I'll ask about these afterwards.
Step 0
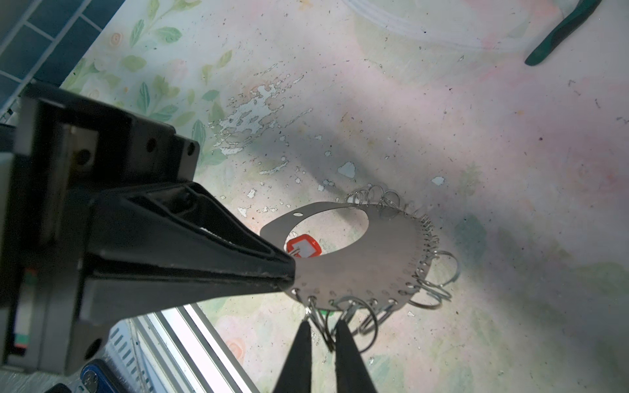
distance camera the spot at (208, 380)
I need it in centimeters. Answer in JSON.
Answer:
{"estimate_cm": 27.4}
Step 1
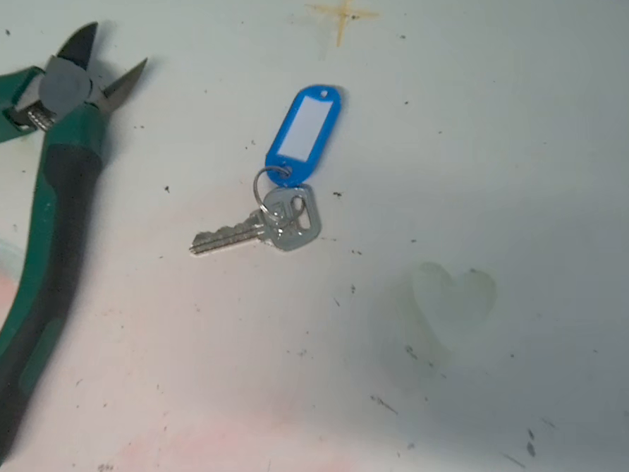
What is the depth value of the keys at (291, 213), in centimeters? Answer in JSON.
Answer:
{"estimate_cm": 20.5}
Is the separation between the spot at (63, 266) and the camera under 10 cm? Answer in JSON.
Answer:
{"estimate": false}
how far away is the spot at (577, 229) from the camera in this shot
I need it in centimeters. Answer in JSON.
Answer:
{"estimate_cm": 20.5}
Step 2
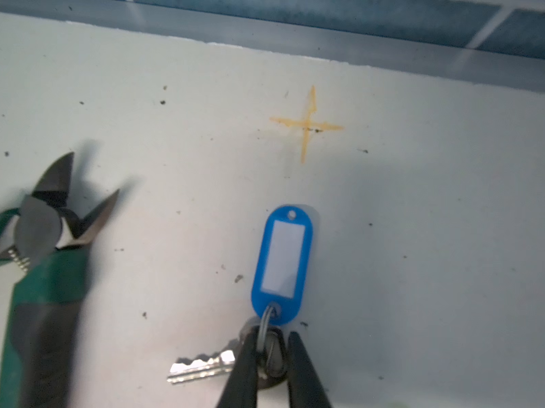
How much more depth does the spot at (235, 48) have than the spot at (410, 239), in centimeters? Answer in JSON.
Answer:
{"estimate_cm": 2.1}
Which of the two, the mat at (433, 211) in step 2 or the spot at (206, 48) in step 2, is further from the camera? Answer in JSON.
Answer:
{"estimate": "spot at (206, 48) in step 2"}
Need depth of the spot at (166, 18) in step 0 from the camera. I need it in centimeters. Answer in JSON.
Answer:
{"estimate_cm": 35.6}
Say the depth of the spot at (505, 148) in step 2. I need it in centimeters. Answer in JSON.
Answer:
{"estimate_cm": 11.0}
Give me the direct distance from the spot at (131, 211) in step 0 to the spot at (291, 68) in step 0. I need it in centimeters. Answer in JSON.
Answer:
{"estimate_cm": 28.4}
